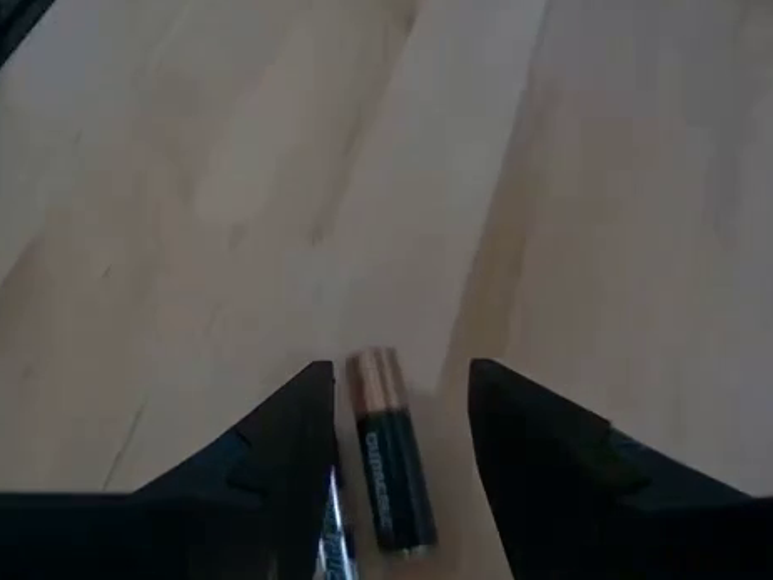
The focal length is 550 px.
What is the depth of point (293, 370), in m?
0.151
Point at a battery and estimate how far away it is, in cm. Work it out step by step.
Location: (403, 520)
Edges: (363, 458), (416, 447)
Size in the image = sqrt((416 - 363)^2 + (458 - 447)^2) = 54 px
Physical size: about 1.3 cm
Depth = focal length * physical size / size in the image = 550 * 1.3 / 54 = 13.2 cm
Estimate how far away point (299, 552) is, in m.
0.075
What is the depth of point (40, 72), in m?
0.208
